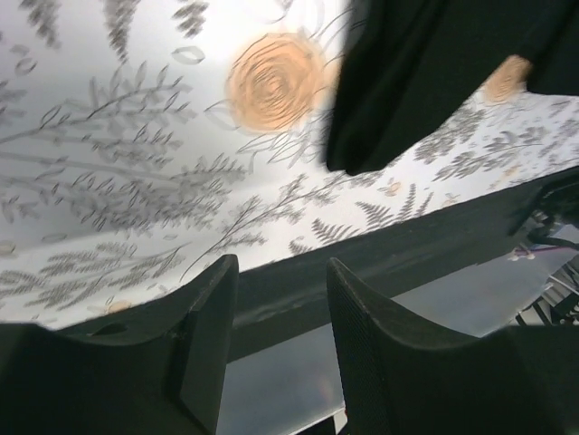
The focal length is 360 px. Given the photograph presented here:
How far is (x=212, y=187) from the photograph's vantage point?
15.9 centimetres

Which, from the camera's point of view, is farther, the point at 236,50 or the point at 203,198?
the point at 203,198

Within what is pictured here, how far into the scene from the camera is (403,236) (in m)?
0.277

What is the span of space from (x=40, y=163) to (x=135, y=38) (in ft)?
0.176

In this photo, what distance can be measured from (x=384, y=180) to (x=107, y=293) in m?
0.165

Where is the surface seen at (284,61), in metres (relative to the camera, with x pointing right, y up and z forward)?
(0.001, 0.059, 0.132)

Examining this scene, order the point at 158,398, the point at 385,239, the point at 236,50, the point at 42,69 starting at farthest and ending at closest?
the point at 385,239 → the point at 236,50 → the point at 42,69 → the point at 158,398

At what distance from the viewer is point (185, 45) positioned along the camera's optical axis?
0.113 m

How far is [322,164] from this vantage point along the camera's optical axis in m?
0.180

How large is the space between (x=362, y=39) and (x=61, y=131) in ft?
0.372

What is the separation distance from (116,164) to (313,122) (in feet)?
0.274

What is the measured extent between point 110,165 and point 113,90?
0.029m

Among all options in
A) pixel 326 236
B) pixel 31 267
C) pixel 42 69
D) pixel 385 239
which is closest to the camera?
pixel 42 69

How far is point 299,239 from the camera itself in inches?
8.58

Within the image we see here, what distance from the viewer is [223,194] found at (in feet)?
0.540

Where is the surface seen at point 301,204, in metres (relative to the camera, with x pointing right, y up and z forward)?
(0.011, 0.009, 0.195)

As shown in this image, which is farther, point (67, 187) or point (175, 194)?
point (175, 194)

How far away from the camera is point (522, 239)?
419 millimetres

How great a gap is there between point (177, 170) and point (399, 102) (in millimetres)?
93

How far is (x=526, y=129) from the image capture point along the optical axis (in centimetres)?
24.6

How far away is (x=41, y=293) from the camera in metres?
0.159

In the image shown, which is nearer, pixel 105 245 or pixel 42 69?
pixel 42 69

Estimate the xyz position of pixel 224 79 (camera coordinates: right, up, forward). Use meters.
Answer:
(-0.021, 0.051, 0.127)
